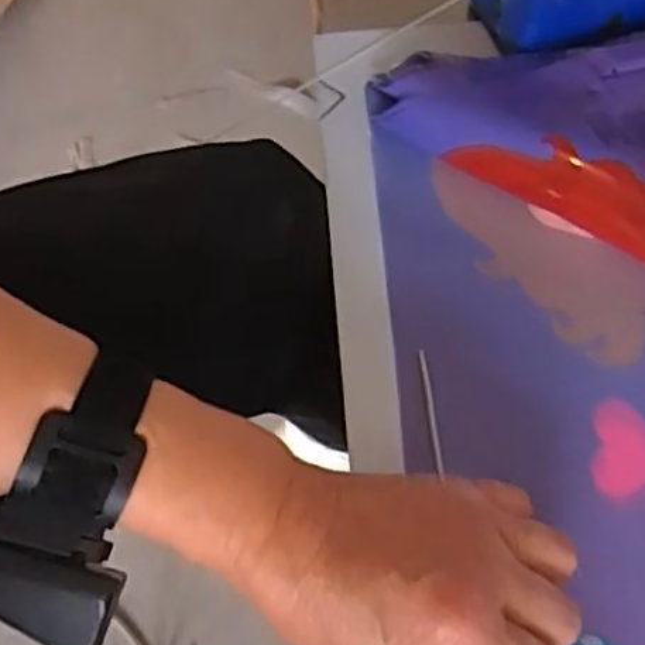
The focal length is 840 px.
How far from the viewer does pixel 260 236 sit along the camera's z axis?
416mm

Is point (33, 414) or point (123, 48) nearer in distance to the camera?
point (33, 414)

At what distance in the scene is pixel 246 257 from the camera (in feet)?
1.38

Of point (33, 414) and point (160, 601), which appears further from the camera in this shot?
point (160, 601)

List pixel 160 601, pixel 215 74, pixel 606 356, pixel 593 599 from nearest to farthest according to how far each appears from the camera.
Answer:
pixel 593 599, pixel 606 356, pixel 160 601, pixel 215 74

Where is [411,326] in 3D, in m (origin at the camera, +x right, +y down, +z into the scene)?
(0.042, 0.002, 0.400)

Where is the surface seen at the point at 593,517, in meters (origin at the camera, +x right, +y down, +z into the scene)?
(0.117, 0.084, 0.363)

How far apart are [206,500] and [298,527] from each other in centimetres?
3.3

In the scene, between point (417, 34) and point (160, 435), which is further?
point (417, 34)

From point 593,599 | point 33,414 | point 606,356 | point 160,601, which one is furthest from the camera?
point 160,601

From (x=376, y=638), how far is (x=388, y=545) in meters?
0.03

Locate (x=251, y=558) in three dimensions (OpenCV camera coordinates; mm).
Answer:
(-24, 80, 300)

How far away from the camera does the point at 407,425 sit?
40.0cm

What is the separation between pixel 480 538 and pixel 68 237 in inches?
9.13

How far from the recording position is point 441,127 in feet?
1.38

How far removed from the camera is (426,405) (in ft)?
1.30

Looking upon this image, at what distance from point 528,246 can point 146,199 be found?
0.19 meters

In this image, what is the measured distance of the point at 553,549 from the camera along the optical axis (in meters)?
0.32

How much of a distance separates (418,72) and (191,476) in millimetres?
253

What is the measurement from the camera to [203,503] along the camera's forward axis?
0.962 feet

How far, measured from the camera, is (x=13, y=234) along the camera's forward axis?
39.8cm

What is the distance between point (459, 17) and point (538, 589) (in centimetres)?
33.4

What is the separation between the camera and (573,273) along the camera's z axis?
1.342ft
